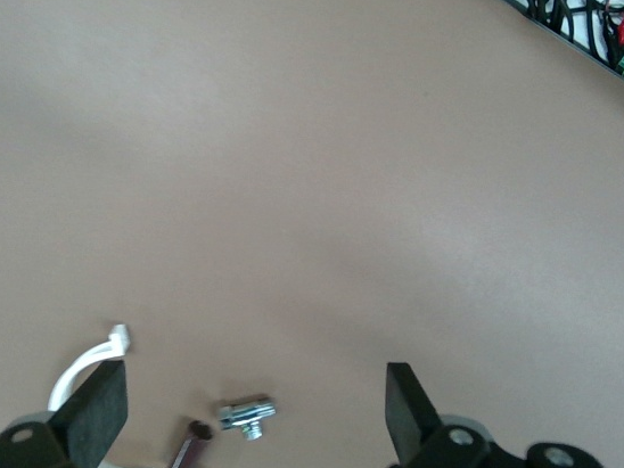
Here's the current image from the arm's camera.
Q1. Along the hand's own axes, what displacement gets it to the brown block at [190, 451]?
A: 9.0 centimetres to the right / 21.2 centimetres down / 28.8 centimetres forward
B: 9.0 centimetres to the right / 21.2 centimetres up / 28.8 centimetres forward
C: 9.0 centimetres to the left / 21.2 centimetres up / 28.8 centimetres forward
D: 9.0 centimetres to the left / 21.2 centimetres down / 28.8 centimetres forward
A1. D

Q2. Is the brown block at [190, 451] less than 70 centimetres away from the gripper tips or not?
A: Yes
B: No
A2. A

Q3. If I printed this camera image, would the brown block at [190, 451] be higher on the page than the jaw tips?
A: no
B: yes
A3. A

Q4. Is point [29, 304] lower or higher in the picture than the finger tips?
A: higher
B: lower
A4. A

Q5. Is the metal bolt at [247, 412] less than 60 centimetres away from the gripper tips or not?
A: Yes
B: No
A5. A

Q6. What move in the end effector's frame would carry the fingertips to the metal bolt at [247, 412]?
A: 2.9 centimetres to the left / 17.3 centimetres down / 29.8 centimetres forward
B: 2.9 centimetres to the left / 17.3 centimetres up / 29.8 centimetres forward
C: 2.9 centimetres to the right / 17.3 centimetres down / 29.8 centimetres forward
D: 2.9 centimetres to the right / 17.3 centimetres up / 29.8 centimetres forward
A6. A

